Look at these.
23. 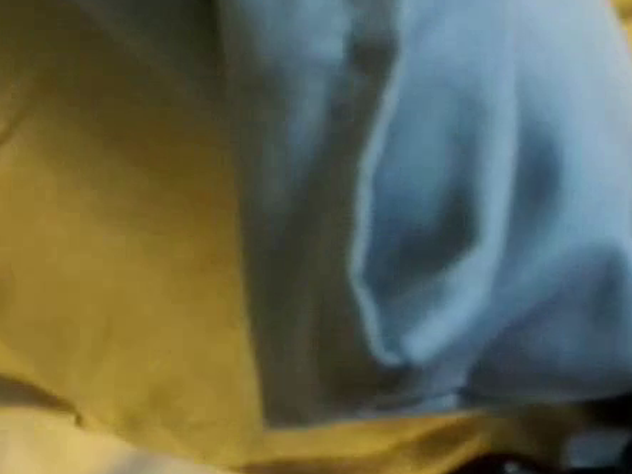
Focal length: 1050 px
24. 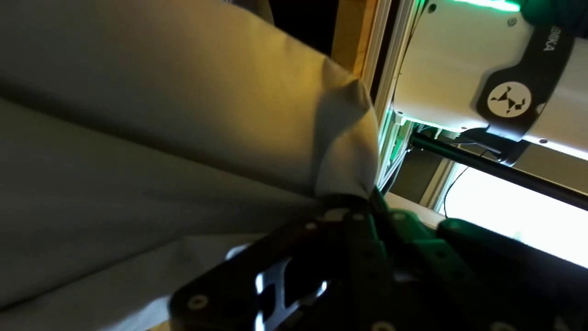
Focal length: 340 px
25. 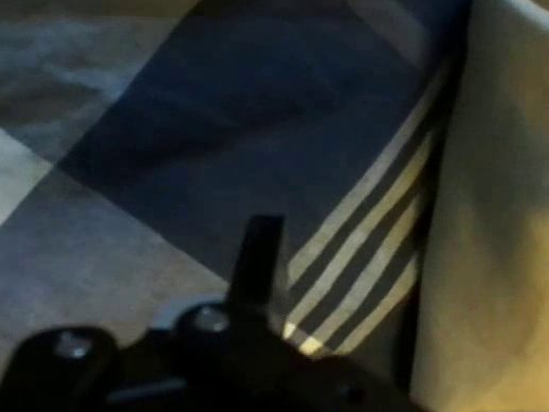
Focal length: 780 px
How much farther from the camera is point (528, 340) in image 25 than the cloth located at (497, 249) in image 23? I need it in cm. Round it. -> 7 cm
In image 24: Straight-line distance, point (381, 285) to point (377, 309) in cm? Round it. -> 1 cm
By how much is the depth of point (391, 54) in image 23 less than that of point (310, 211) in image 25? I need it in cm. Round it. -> 7 cm
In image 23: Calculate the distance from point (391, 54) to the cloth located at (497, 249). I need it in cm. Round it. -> 3 cm
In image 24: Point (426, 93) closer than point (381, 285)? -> no
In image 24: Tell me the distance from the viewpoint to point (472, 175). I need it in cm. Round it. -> 187 cm
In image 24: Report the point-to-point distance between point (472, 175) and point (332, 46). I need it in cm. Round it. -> 180 cm
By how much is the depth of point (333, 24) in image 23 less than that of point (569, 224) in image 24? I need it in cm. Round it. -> 150 cm
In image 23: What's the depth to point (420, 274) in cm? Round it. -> 14 cm
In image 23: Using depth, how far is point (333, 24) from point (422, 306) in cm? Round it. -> 4 cm
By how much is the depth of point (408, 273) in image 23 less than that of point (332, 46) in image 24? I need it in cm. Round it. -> 21 cm
